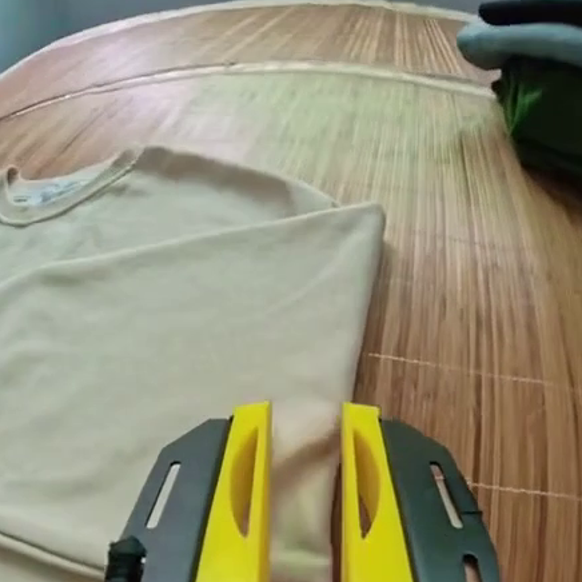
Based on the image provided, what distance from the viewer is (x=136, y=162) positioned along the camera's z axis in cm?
31.5

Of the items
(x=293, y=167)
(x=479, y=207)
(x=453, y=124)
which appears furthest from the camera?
(x=453, y=124)

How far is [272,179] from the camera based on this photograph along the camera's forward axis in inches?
10.71

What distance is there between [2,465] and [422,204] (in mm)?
319

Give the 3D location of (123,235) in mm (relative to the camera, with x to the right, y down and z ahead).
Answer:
(-120, -46, 264)

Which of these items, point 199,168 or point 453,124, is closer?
point 199,168

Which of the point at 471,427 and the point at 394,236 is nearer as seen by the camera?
the point at 471,427

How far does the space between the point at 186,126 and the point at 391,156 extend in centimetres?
20.5

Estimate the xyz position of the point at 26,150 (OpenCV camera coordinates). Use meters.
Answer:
(-0.337, -0.212, 0.421)

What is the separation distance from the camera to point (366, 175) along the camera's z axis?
0.967 feet

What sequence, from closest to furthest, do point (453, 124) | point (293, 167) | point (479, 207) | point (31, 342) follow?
point (31, 342) < point (479, 207) < point (293, 167) < point (453, 124)

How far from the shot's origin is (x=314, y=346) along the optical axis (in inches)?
7.45

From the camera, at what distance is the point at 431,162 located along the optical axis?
12.09 inches

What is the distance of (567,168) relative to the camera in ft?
0.931

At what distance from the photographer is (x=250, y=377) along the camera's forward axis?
18.0 cm

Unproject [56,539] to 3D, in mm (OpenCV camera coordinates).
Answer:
(-118, 108, 130)

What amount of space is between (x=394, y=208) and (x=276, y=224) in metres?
0.085

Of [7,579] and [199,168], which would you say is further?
[199,168]

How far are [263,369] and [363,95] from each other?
34.5 cm

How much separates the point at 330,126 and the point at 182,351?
26.2cm

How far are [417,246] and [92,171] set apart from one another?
28.9cm

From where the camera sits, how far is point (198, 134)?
35.9 centimetres

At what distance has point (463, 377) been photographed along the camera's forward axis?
0.578 feet
